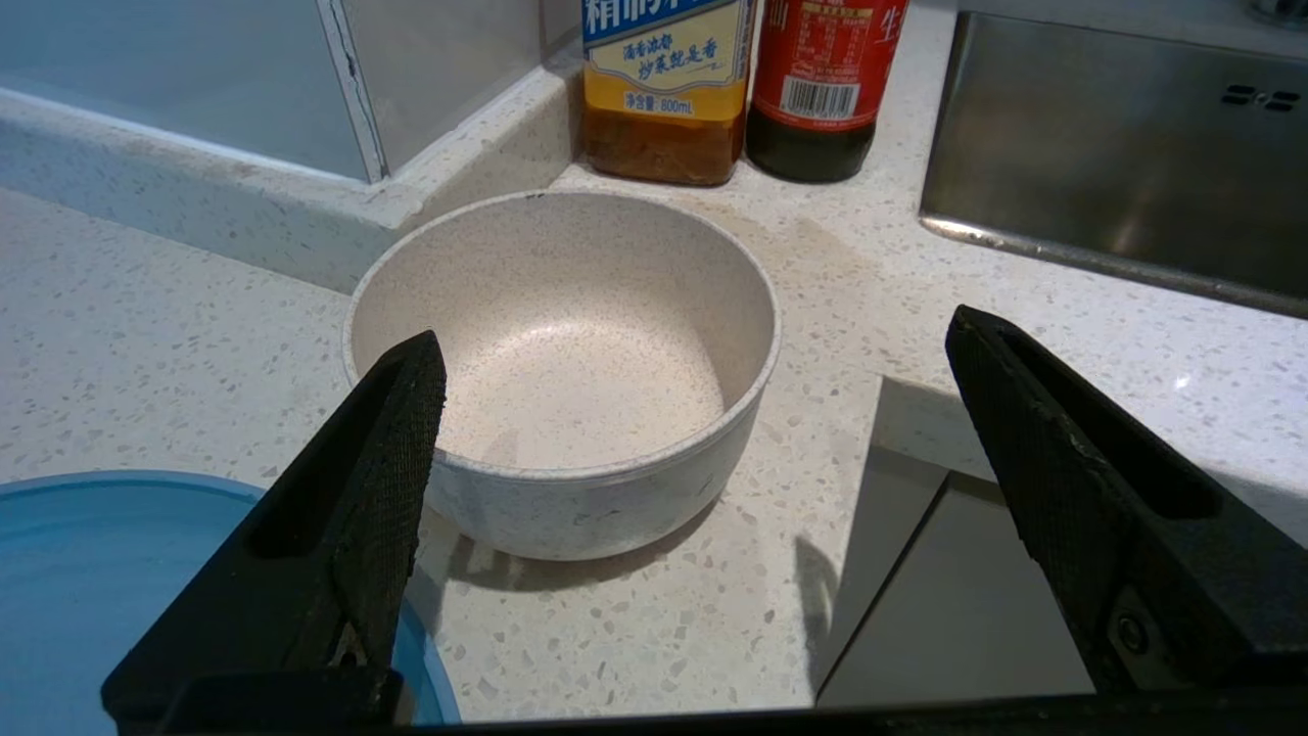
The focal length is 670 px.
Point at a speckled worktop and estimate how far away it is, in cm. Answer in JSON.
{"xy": [153, 347], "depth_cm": 25.7}
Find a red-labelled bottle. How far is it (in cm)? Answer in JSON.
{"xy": [823, 93], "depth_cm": 30.1}
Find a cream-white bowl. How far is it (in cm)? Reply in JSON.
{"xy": [571, 338], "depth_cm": 25.6}
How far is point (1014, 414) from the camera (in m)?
0.109
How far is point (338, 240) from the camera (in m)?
0.260
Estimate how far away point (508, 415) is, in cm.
23.1
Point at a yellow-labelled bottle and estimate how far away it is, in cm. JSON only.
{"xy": [663, 93], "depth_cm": 30.3}
